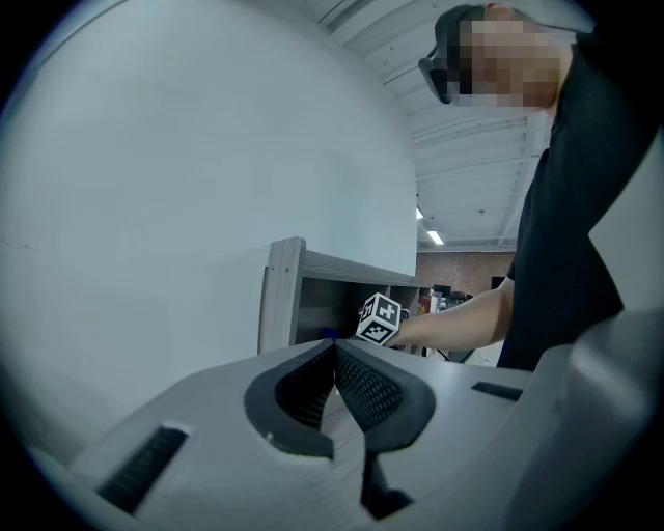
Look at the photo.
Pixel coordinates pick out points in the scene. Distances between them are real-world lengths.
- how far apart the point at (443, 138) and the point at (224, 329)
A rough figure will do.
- 237 cm.
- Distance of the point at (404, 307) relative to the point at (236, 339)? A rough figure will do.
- 68 cm.
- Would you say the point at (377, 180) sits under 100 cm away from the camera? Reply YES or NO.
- YES.
